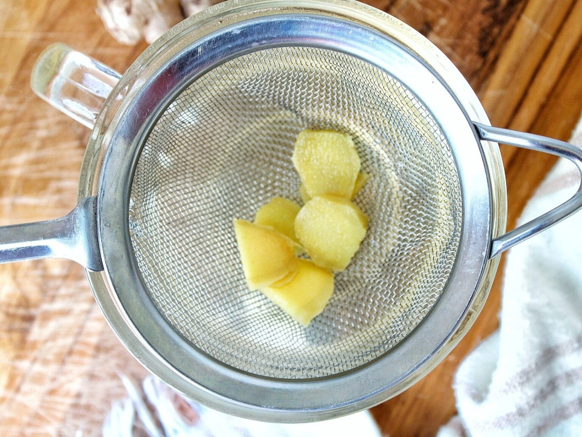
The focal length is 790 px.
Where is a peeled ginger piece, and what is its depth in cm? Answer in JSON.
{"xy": [330, 231], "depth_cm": 19.7}
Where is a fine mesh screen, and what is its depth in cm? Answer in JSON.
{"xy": [257, 168], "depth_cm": 21.0}
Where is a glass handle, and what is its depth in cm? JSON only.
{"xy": [72, 82], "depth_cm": 18.9}
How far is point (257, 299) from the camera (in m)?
0.208
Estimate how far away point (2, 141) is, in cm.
21.1
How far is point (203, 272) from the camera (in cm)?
20.3
